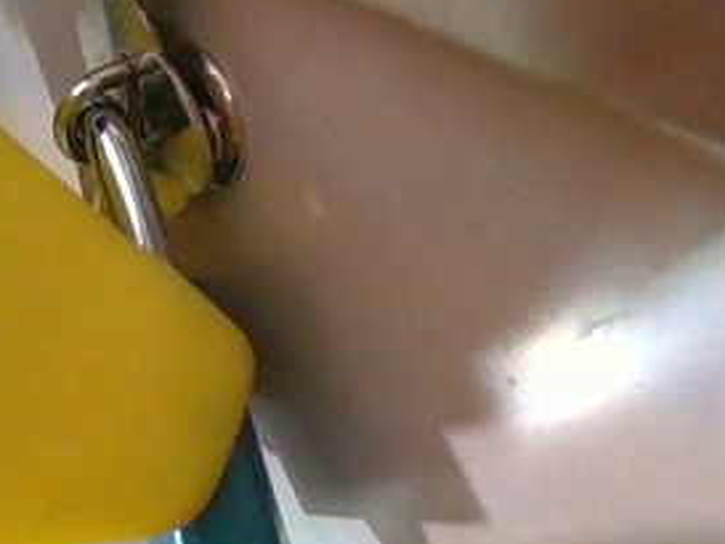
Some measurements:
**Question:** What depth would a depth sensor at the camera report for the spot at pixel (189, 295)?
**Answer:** About 0.076 meters

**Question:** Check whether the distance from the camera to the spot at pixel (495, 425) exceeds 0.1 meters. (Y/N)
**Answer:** N

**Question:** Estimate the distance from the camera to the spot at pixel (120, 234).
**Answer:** About 0.070 meters

